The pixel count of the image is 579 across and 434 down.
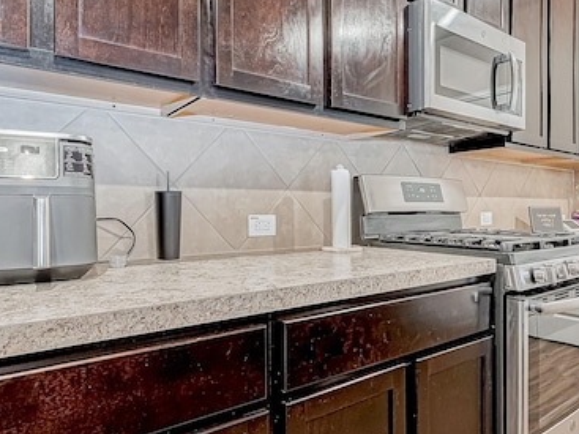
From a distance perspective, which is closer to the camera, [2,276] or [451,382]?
[2,276]

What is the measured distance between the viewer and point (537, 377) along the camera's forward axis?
1655 mm

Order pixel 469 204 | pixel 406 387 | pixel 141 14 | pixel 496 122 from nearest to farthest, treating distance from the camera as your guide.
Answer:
pixel 141 14 < pixel 406 387 < pixel 496 122 < pixel 469 204

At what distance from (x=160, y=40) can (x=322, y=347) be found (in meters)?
0.84

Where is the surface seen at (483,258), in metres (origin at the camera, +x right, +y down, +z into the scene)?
(0.61, 0.12, 1.55)

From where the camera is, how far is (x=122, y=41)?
3.48 feet

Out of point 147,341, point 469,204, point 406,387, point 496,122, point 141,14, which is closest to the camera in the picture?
point 147,341

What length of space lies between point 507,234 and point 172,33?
1.58 m

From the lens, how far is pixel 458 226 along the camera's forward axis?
2.31 metres

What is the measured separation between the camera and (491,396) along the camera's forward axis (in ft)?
5.17

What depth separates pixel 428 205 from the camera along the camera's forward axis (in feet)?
7.05

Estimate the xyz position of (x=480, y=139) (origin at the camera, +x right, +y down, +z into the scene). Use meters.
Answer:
(0.92, -0.39, 2.34)

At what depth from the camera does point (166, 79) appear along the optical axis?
3.81ft

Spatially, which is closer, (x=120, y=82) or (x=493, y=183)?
(x=120, y=82)

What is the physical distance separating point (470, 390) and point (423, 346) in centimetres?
31

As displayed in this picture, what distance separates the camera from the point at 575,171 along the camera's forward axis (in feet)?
12.0

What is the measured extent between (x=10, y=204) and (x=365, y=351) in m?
0.87

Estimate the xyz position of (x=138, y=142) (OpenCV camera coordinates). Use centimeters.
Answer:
(-48, -24, 141)

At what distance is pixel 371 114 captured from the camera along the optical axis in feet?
5.37

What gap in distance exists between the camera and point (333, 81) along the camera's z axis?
4.91ft

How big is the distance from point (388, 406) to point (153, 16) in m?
1.15

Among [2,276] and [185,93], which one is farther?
[185,93]

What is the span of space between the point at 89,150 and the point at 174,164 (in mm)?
468
